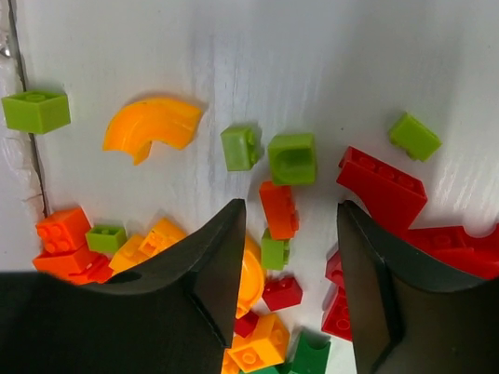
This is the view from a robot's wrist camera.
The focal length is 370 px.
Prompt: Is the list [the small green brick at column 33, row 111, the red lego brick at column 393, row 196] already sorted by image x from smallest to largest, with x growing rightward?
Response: Yes

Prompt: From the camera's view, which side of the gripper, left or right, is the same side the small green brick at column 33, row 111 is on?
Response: Left

